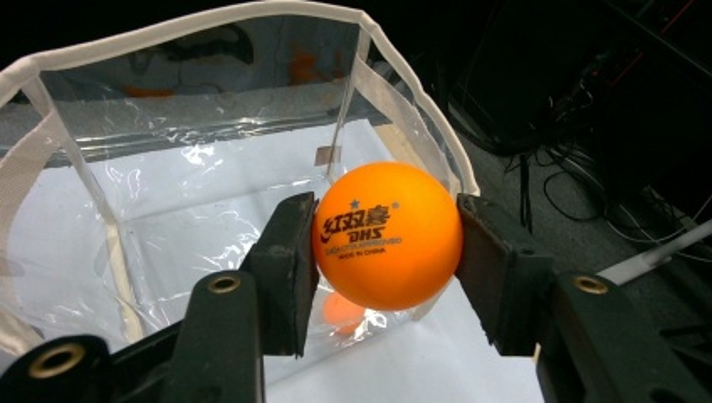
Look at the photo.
Operator: Point to an orange ball.
Robot: (387,235)
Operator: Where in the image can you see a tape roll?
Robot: I can't see the tape roll here.
Operator: Calculate the distance from the spot at (353,19) to the spot at (674,34). Give it in centimetres.
Robot: 169.9 cm
Operator: From where the camera sits, does the spot at (340,81) lie nearer than the spot at (633,264)? True or false?
Robot: True
